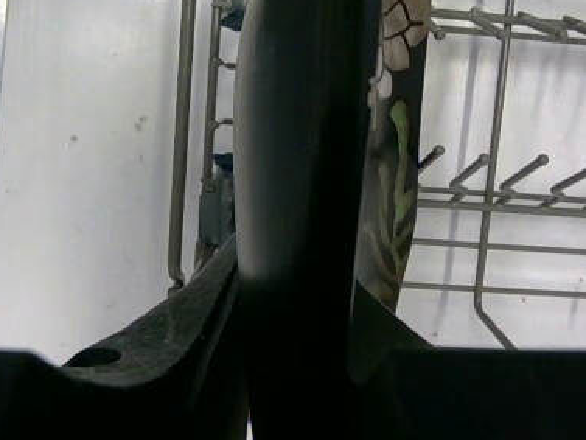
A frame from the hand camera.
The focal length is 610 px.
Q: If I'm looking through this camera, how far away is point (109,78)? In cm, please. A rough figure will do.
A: 35 cm
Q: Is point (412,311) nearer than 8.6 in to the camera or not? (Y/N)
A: N
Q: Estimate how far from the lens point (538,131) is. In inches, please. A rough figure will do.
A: 14 in
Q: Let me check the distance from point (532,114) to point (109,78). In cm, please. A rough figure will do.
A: 25 cm
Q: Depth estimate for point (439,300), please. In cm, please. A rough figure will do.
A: 39 cm
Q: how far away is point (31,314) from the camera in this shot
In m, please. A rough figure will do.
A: 0.38 m
